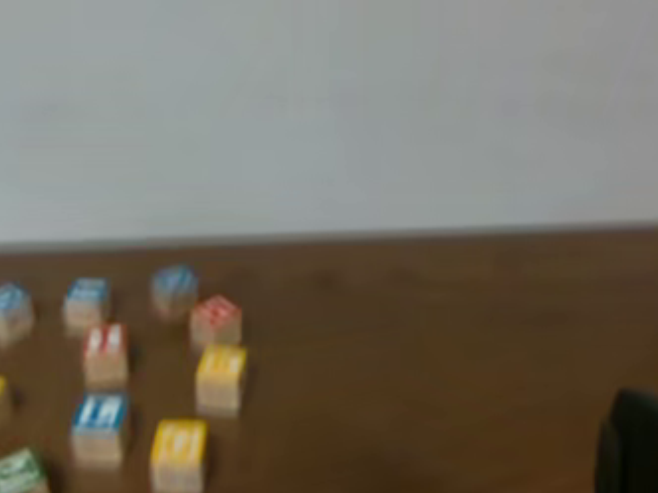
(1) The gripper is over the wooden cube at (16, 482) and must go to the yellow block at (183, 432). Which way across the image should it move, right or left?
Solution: right
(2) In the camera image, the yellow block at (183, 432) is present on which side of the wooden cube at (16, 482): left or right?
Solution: right
